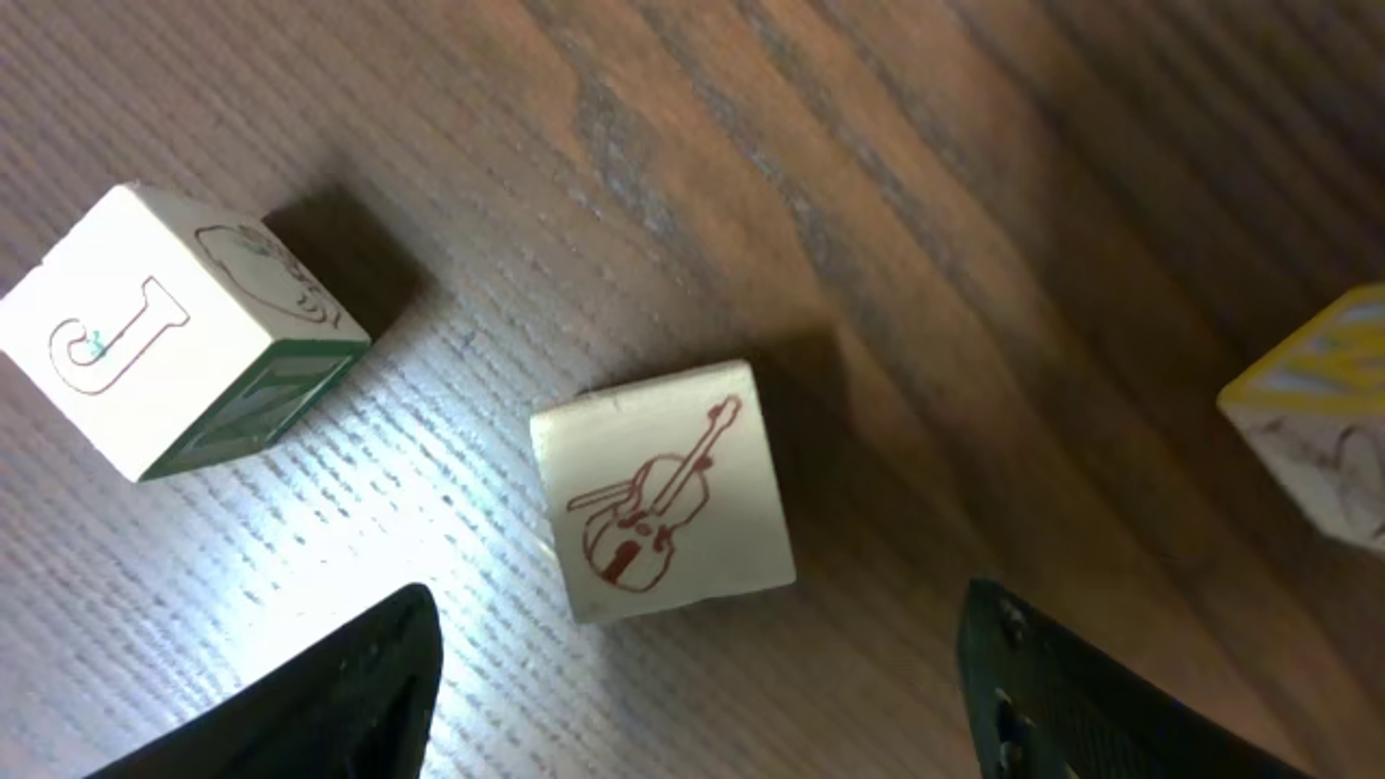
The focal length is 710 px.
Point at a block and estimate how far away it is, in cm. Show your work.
Pixel: (180, 336)
Endpoints: (81, 428), (272, 237)
Apparent size = sqrt((272 - 81)**2 + (428 - 237)**2) = 270 px
True size ~ 3.9 cm
Distance from the camera = focal length * true size / apparent size = 710 * 3.9 / 270 = 10.3 cm
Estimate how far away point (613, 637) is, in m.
0.12
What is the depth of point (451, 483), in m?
0.12
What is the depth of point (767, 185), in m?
0.12
